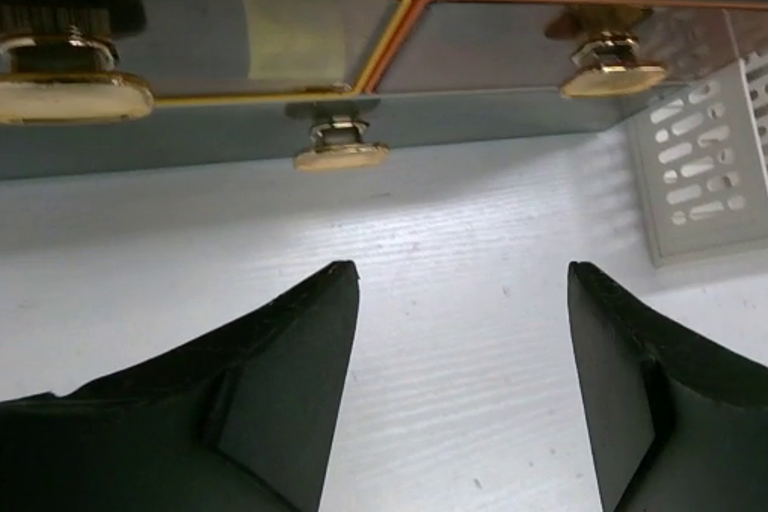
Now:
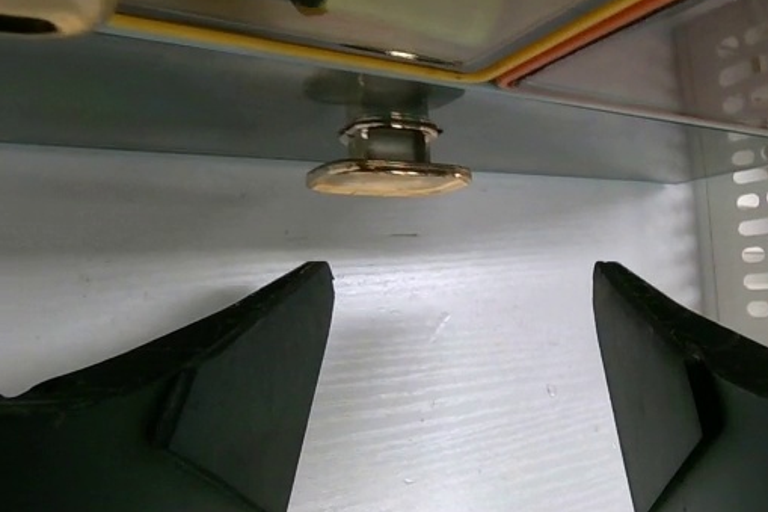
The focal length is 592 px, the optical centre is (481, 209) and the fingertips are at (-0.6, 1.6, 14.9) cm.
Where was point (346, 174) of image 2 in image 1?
[311, 157]
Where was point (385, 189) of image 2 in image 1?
[344, 163]
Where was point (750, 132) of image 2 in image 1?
[583, 90]
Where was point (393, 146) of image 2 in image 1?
[340, 138]
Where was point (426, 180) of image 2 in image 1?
[365, 154]
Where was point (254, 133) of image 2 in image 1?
[256, 145]
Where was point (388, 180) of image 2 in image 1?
[342, 157]
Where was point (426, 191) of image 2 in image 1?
[369, 161]
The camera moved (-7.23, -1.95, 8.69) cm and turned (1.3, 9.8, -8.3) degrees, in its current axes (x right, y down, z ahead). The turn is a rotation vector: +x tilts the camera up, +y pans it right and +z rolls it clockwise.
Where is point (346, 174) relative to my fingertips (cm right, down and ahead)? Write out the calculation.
Match in image 1: (311, 157)
Lens distortion: small
Corrected for the turn = (311, 157) rotated by (-1.3, -9.8, 8.3) degrees = (205, 134)
Disparity in x = 205 - 346 = -141 px
Pixels from centre = 205 - 481 = -276 px
Depth = (focal length × move right - pixels from centre × move ahead) / disparity = (592 × (-7.23) - (-276) × 8.69) / (-141) = (-4280.16 - (-2398.44)) / (-141) = -1881.72 / (-141) = 13.3 cm
Right of the camera = (x - centre x) × depth / focal length = (346 - 481) × 13.3 / 592 = -3.0 cm
Down from the camera = (y - centre y) × depth / focal length = (174 - 209) × 13.3 / 592 = -0.8 cm
From the fingertips = (right, down, depth) - fingertips = (-3.0, -0.8, 13.3) - (-0.6, 1.6, 14.9) = (-2.4, -2.4, -1.6) cm
Between the fingers? no
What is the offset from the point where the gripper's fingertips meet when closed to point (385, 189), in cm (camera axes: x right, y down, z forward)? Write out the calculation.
Match in image 1: (344, 163)
Lens distortion: small
Corrected for the turn = (344, 163) rotated by (-1.3, -9.8, 8.3) degrees = (240, 146)
Disparity in x = 240 - 385 = -145 px
Pixels from centre = 240 - 481 = -241 px
Depth = (focal length × move right - pixels from centre × move ahead) / disparity = (592 × (-7.23) - (-241) × 8.69) / (-145) = (-4280.16 - (-2094.29)) / (-145) = -2185.87 / (-145) = 15.1 cm
Right of the camera = (x - centre x) × depth / focal length = (385 - 481) × 15.1 / 592 = -2.4 cm
Down from the camera = (y - centre y) × depth / focal length = (189 - 209) × 15.1 / 592 = -0.5 cm
From the fingertips = (right, down, depth) - fingertips = (-2.4, -0.5, 15.1) - (-0.6, 1.6, 14.9) = (-1.8, -2.1, 0.2) cm
Between the fingers? no
